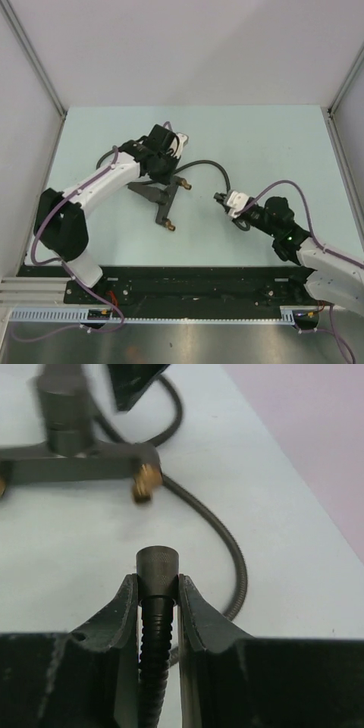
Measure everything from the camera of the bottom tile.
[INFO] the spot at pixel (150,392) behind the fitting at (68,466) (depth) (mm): 218
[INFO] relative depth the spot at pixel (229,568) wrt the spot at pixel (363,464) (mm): -163
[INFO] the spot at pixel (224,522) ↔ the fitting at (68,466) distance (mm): 228
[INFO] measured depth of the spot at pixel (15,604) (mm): 244
